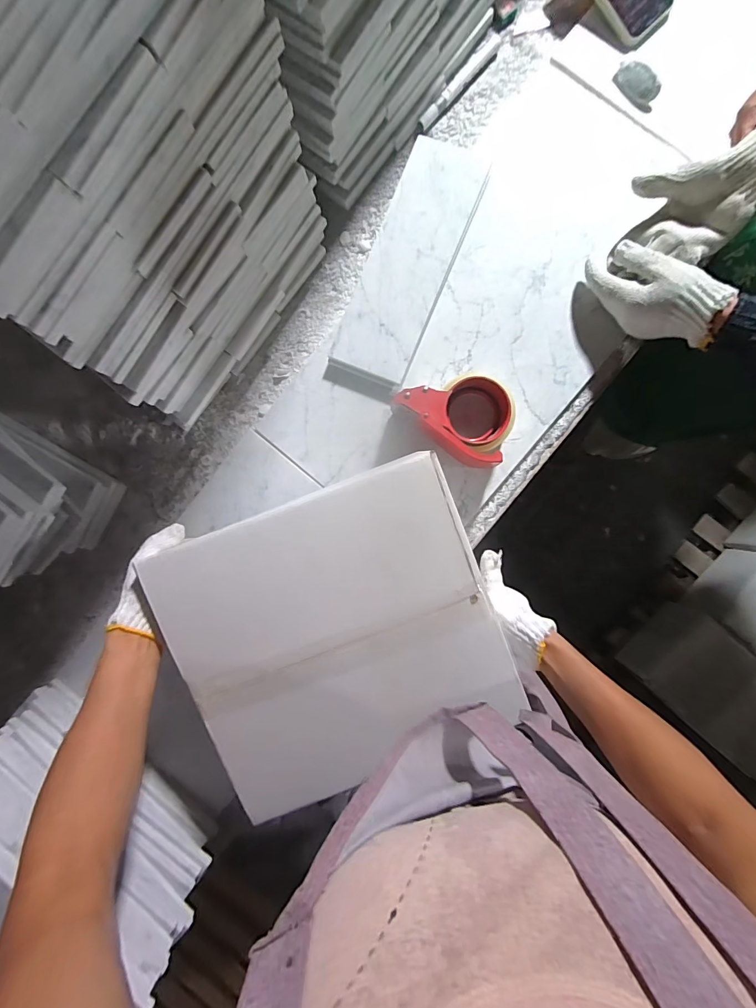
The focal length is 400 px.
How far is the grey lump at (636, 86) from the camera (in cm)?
50.0
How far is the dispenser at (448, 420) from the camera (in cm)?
49.2
